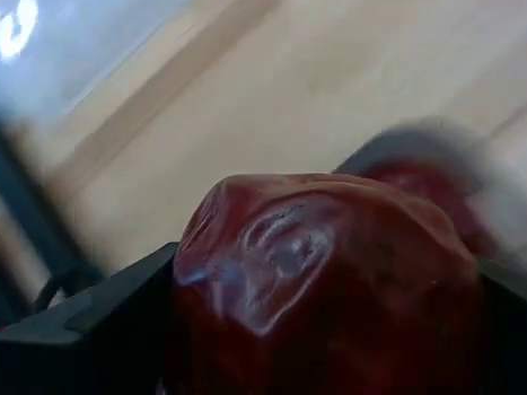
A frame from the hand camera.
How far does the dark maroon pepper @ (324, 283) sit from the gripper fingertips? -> The gap is 4.3cm.
